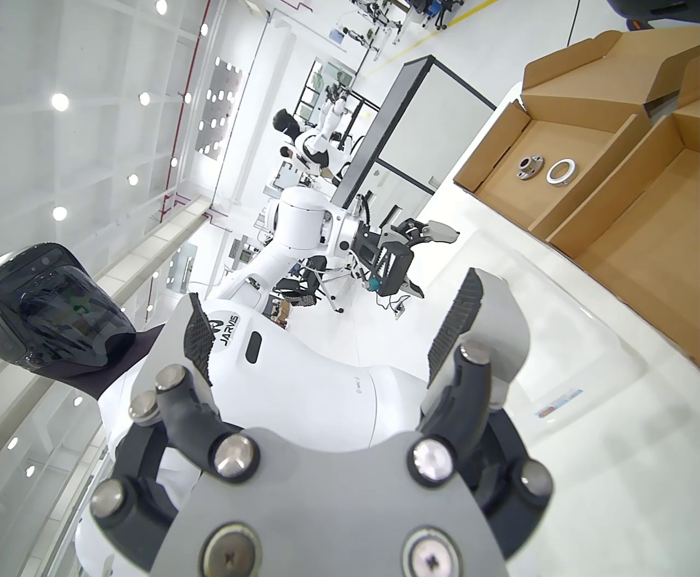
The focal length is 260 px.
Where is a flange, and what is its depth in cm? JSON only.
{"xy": [529, 166], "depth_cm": 51.0}
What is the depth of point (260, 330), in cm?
49.1
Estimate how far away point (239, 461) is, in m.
0.054
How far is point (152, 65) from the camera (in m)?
3.454
